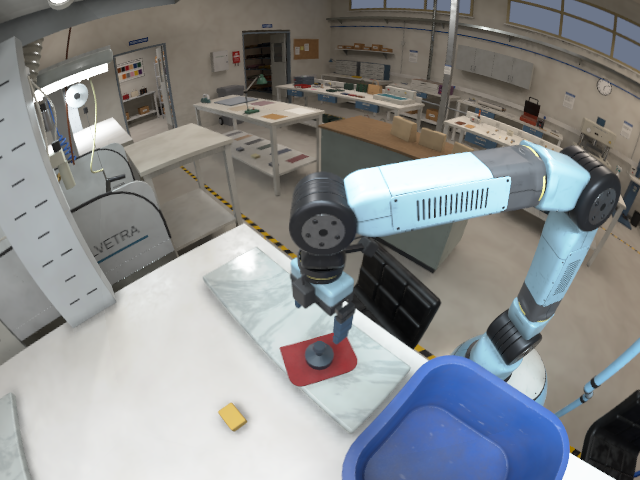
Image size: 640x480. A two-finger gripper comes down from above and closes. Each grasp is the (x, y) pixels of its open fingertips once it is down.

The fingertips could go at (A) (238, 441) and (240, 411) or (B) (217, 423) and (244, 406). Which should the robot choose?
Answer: B

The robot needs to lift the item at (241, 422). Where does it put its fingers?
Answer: [[222, 425], [244, 410]]

